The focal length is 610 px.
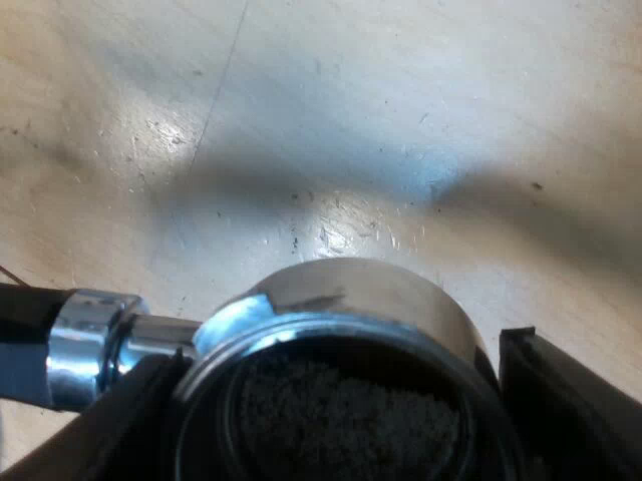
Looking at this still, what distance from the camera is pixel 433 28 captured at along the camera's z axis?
253mm

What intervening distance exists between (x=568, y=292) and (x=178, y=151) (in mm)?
189

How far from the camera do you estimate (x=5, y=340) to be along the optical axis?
13.0cm

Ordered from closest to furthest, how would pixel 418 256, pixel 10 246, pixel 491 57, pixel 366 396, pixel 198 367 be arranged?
pixel 198 367 < pixel 366 396 < pixel 491 57 < pixel 418 256 < pixel 10 246

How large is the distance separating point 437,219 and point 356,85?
6.8 centimetres

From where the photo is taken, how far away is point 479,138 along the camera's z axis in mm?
255

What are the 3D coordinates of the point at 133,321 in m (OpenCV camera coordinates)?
(-0.042, 0.015, 0.132)

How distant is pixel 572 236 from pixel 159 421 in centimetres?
20.1

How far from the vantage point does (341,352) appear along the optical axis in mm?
115

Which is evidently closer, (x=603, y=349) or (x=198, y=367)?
(x=198, y=367)

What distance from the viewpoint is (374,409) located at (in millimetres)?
119

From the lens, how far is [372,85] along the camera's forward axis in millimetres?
265

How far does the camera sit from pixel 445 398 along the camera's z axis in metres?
0.117

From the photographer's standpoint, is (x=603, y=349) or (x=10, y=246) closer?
(x=603, y=349)

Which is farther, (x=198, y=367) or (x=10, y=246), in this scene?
(x=10, y=246)

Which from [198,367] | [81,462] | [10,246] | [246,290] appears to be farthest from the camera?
[10,246]

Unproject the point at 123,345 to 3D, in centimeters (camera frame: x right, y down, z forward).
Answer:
(-4.3, 2.0, 12.9)

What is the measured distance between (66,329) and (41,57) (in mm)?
235

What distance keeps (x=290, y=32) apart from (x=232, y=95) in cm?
3.9

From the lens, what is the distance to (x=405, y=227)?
0.891 ft

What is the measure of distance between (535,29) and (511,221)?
0.251 feet

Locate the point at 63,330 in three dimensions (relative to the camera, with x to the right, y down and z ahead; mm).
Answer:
(-55, 16, 128)

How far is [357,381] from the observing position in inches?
4.69
